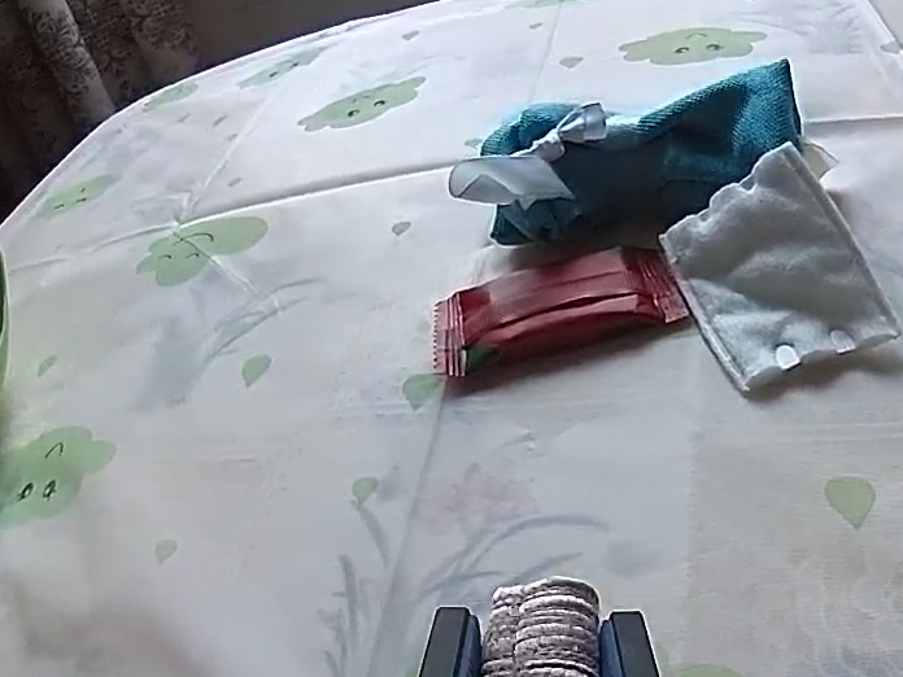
Vertical direction in the photo, the red packet to the teal cloth at column 636, row 144: up.
the small grey knitted roll is the destination; in depth from the camera, the teal cloth at column 636, row 144 goes closer
Against the small grey knitted roll, in depth from the camera, the red packet is farther.
Along the image's vertical axis, the small grey knitted roll is displaced from the teal cloth at column 636, row 144 in this direction: down.
